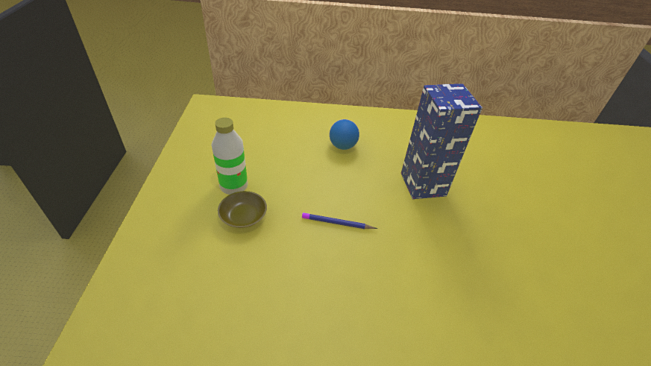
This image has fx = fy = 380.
camera-to-box at (438, 139) distance (inches) = 26
measured depth of the pen at (336, 221) (inches) = 27
proximity winner the ball at (344, 134) vs the spot at (578, 267) = spot at (578, 267)
the spot at (481, 76) vs the spot at (447, 180) nearer = spot at (447, 180)
measured depth of the bowl at (241, 209) (inches) = 28
the spot at (273, 209) camera depth (inches) = 28
the spot at (251, 219) depth from viewpoint (inches) = 27
